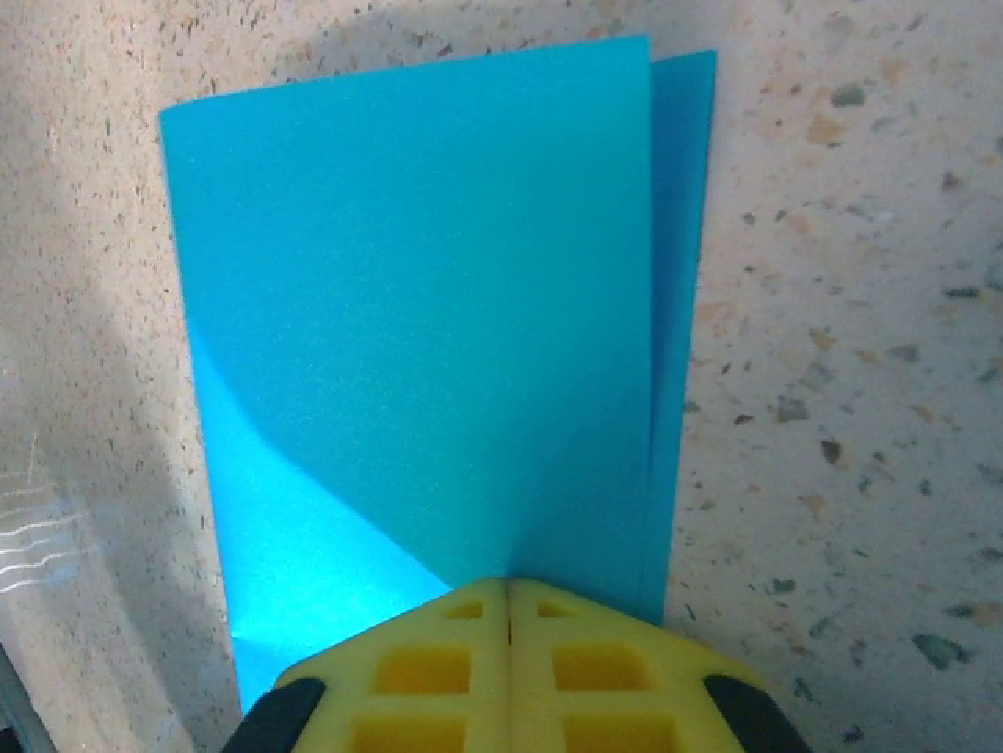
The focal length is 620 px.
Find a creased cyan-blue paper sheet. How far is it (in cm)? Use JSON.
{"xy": [436, 259], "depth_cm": 8.6}
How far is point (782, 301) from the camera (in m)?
0.07
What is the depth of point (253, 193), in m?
0.10
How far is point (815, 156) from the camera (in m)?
0.06
